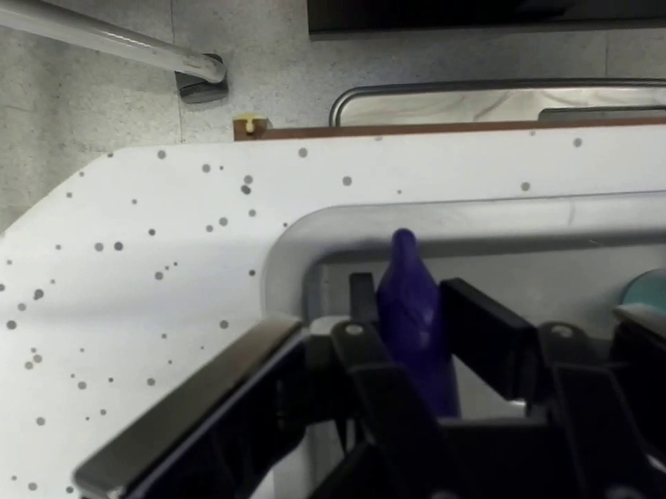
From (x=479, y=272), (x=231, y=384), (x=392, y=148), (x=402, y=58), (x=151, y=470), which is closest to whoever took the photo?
(x=151, y=470)

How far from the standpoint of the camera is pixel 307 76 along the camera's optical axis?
0.736 meters

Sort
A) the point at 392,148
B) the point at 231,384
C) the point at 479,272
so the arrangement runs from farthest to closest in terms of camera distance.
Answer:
the point at 479,272
the point at 392,148
the point at 231,384

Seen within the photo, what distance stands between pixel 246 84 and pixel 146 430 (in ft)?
2.320

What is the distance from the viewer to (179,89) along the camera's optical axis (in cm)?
69.2

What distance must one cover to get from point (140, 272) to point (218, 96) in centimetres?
58.2

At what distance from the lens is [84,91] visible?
0.731 metres

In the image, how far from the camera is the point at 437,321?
0.496 feet

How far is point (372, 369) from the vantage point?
10.2 cm

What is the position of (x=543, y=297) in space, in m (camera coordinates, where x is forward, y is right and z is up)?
(0.250, 0.103, -0.024)

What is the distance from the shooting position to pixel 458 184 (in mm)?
178

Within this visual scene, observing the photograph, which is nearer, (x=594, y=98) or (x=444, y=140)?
(x=444, y=140)

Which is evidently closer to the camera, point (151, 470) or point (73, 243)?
point (151, 470)

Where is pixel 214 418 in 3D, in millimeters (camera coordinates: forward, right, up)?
(91, -21, -30)

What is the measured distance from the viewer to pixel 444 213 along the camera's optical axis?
0.177m

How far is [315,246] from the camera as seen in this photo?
176 mm

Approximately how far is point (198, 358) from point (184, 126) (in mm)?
623

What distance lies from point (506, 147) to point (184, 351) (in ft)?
0.444

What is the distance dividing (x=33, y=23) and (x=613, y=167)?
0.610m

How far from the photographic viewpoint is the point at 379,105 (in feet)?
1.004

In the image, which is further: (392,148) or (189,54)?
(189,54)

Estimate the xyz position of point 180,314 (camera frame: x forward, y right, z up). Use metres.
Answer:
(0.182, -0.054, -0.023)

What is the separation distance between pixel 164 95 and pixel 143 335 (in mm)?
633
